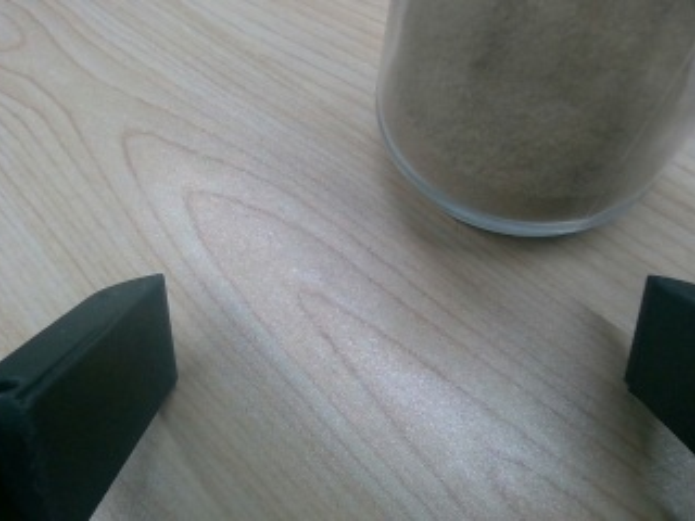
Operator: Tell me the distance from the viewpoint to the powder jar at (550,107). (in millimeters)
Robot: 59 millimeters
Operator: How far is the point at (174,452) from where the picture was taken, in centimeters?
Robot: 7.2 centimeters
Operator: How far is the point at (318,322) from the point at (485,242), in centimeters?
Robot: 3.4 centimeters
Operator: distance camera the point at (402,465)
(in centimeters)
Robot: 7.0 centimeters
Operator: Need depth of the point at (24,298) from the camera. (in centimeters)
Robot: 8.4 centimeters
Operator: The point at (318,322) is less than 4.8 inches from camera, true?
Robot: yes
